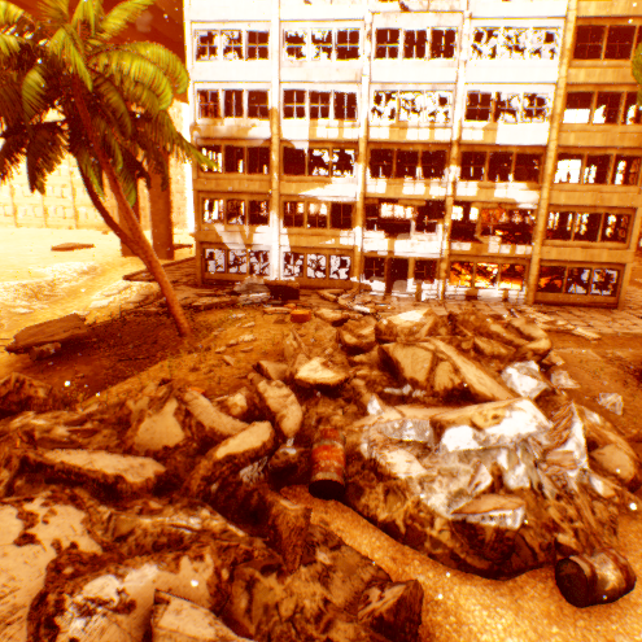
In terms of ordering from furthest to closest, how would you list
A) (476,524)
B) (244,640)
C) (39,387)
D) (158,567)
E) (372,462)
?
(39,387), (372,462), (476,524), (158,567), (244,640)

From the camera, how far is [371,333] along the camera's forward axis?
12421 mm

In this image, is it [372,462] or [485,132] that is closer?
[372,462]

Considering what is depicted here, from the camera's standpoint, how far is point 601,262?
2222cm

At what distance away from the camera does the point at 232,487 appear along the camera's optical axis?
5831mm

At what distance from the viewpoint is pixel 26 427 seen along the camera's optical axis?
6236 mm

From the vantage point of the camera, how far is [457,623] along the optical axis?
4.94 meters

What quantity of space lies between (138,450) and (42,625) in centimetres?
265

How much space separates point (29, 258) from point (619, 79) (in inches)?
1644

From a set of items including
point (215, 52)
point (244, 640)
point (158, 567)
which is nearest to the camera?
point (244, 640)

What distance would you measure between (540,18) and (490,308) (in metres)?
14.8

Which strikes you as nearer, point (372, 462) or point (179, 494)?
point (179, 494)

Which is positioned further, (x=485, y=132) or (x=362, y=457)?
(x=485, y=132)

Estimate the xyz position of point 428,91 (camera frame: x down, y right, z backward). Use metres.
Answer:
(-12.34, 5.82, -21.41)

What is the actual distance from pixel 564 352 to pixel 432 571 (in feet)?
40.7

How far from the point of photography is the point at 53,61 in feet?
42.0

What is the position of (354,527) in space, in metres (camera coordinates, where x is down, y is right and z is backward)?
(2.92, 0.50, -6.04)

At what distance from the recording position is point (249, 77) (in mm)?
22702

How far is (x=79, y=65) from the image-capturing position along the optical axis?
11.6 meters

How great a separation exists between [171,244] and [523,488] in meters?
34.6

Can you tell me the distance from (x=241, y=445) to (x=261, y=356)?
5824mm

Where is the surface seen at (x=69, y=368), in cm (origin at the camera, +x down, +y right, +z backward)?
(172, -924, -1594)

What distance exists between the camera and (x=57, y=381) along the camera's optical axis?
14.9 metres
